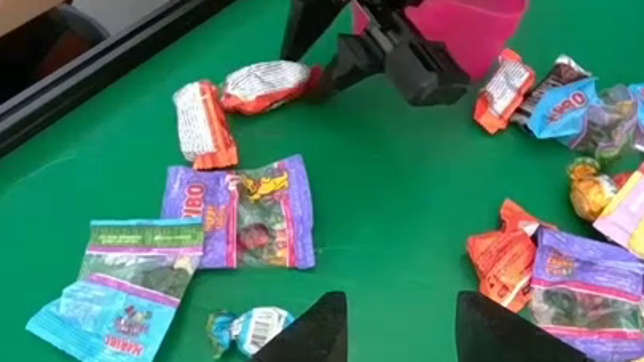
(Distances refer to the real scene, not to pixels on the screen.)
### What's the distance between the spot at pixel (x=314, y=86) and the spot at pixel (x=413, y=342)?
20.1 cm

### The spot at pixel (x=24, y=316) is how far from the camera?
28.2 cm

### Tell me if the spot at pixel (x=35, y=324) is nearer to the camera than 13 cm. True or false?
false

